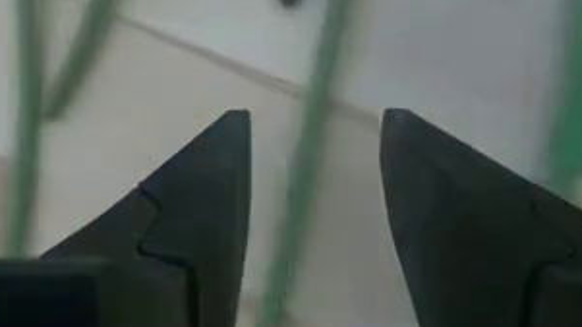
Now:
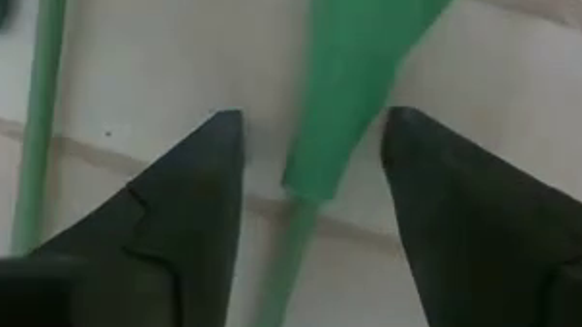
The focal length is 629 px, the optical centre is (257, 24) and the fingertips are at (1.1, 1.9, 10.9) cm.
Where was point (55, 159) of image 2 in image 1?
[326, 118]
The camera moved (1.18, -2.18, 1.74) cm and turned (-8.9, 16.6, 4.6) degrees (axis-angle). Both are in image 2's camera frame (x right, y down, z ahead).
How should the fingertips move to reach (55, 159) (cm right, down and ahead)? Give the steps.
In image 1: (326, 118)
Lens distortion: small
With the camera's turn undone = (326, 118) rotated by (8.9, -16.6, -4.6) degrees = (146, 21)
Disparity in y = 21 - 159 = -138 px
Pixels from centre = 21 - 24 = -3 px
Depth = (focal length * move down - pixels from centre * move ahead) / disparity = (629 * (-2.18) - (-3) * 1.74) / (-138) = (-1371.22 - (-5.22)) / (-138) = -1366 / (-138) = 9.9 cm
Right of the camera = (x - centre x) * depth / focal length = (55 - 257) * 9.9 / 629 = -3.2 cm
Down from the camera = (y - centre y) * depth / focal length = (159 - 24) * 9.9 / 629 = 2.1 cm
Offset = (right, down, depth) - fingertips = (-3.2, 2.1, 9.9) - (1.1, 1.9, 10.9) = (-4.3, 0.2, -1.0) cm
Is that point where the fingertips would close? maybe
